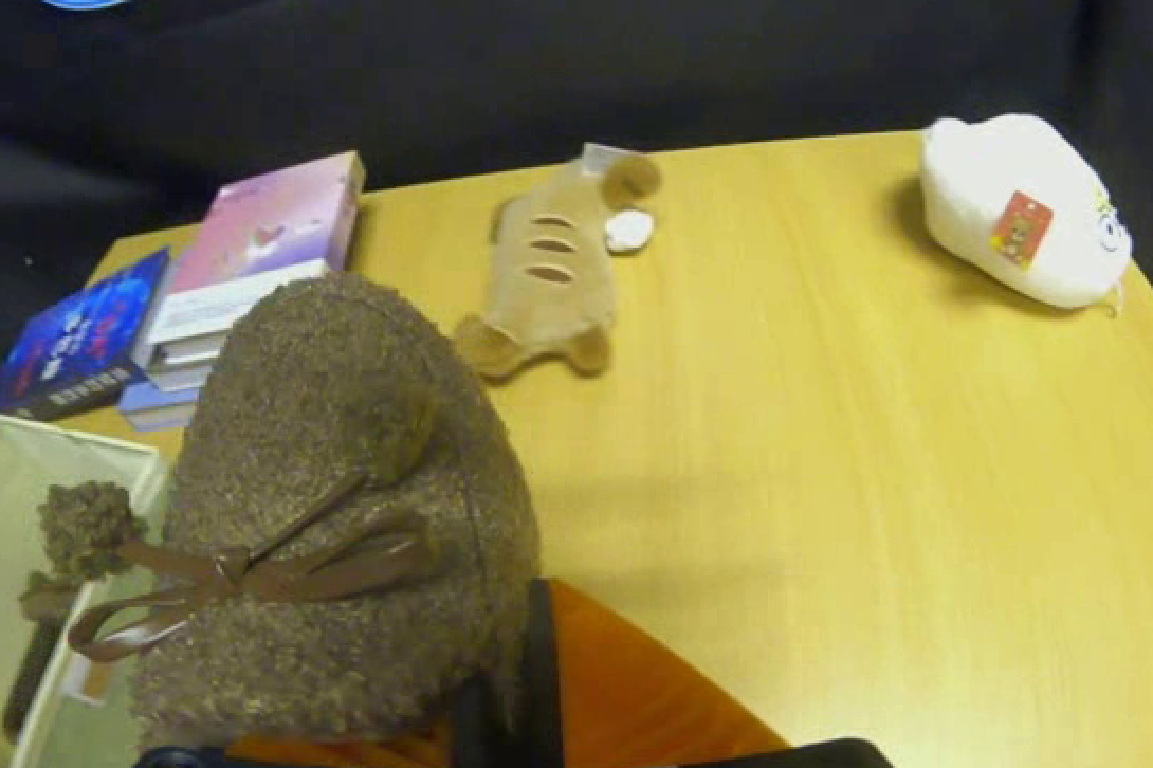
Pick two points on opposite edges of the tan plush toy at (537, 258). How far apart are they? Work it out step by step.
Real size ≈ 9.8 cm
Opposite edges: (491, 245), (611, 280)
Size in pixels = √((611 - 491)² + (280 - 245)²) = 125 px
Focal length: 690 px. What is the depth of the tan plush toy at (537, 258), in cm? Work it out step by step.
Distance = focal length × real size / size in pixels = 690 × 9.8 / 125 = 54.1 cm
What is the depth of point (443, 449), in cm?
14.3
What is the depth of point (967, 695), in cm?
25.1
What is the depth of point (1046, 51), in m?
0.630
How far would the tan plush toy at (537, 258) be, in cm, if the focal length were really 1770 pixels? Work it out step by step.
Distance = focal length × real size / size in pixels = 1770 × 9.8 / 125 = 138.8 cm
